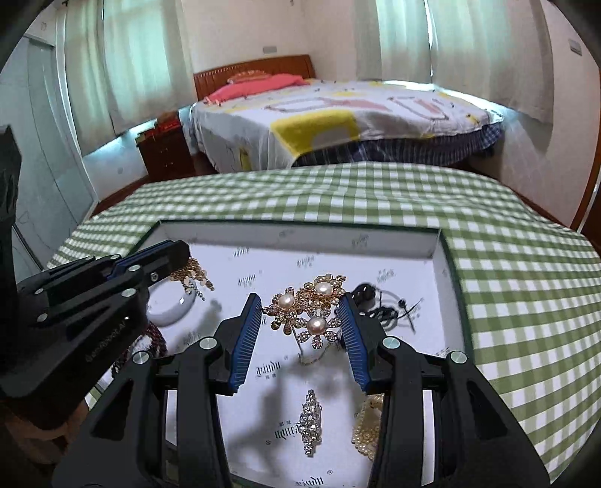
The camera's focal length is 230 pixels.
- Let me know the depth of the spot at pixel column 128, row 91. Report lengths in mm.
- around 1375 mm
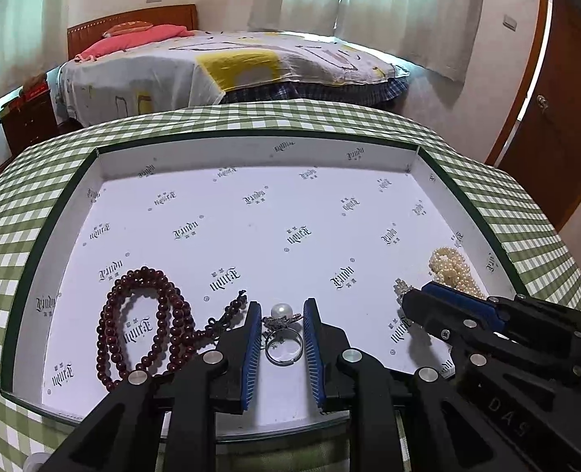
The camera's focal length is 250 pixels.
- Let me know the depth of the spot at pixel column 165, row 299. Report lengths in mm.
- around 118 mm
